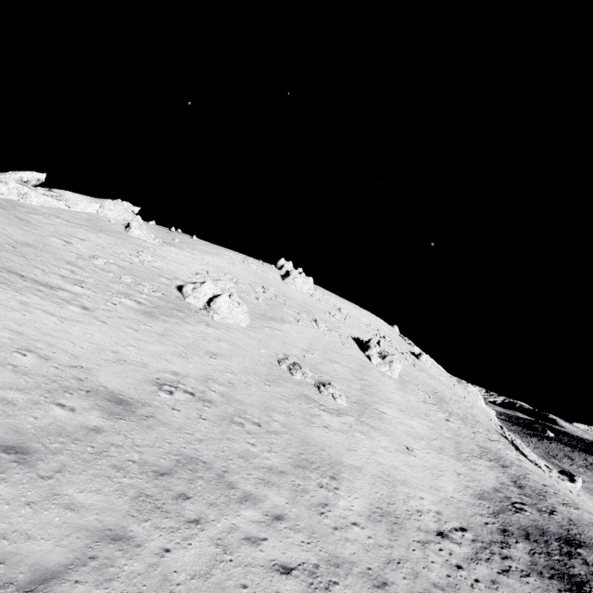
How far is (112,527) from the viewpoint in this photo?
847cm

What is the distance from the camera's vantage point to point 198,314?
27.2m

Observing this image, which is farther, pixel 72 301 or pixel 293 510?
pixel 72 301

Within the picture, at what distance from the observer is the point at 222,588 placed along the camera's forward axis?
824cm

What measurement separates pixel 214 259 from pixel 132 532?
4133cm

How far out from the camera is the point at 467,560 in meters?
14.4

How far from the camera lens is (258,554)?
9.73 metres

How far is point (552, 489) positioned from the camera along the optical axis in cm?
2772

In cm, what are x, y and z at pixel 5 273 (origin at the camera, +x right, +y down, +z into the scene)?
(-1823, -142, 1855)

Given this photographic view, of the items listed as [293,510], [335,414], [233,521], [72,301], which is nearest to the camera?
[233,521]

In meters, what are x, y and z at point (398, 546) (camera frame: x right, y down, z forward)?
(4.55, 11.09, 13.17)

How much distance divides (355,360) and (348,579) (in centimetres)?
2814

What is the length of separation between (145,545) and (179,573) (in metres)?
1.24

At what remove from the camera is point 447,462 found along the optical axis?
24.5 meters

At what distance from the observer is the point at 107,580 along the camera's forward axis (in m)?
7.27

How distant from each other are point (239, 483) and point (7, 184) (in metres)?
43.8

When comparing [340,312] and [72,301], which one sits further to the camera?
[340,312]

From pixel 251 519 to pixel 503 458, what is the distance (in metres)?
32.0

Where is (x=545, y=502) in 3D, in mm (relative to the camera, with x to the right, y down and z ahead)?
(20151, 16698, 24016)

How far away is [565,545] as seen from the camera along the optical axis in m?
18.7

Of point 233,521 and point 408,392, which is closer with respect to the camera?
point 233,521

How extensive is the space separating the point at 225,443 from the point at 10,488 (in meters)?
7.62

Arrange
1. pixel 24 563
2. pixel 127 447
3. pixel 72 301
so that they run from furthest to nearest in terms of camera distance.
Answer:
pixel 72 301
pixel 127 447
pixel 24 563
